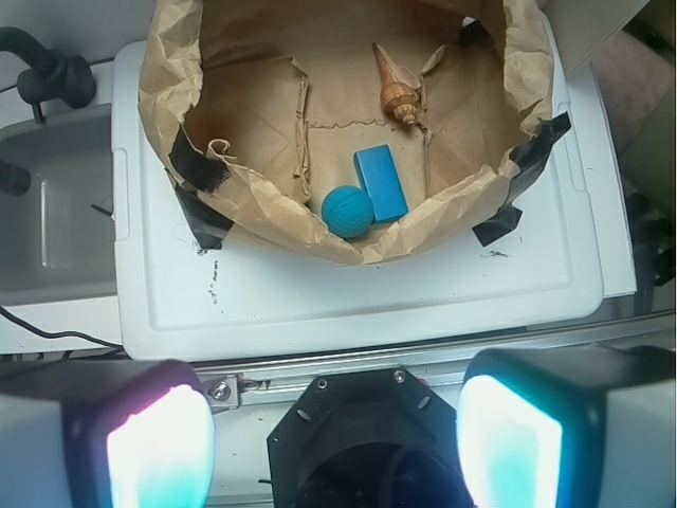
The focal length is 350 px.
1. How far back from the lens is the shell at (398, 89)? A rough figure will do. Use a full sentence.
From where the picture was taken, the shell at (398, 89) is about 27 cm away.
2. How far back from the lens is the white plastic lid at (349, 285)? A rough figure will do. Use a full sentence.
From where the picture was taken, the white plastic lid at (349, 285) is about 29 cm away.
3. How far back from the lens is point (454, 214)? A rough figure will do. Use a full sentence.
From where the picture was taken, point (454, 214) is about 17 cm away.
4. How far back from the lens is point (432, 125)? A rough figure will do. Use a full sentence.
From where the picture was taken, point (432, 125) is about 29 cm away.
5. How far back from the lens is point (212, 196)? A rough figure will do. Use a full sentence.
From where the picture was taken, point (212, 196) is about 18 cm away.
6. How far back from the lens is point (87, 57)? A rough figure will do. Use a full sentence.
From where the picture was taken, point (87, 57) is about 33 cm away.
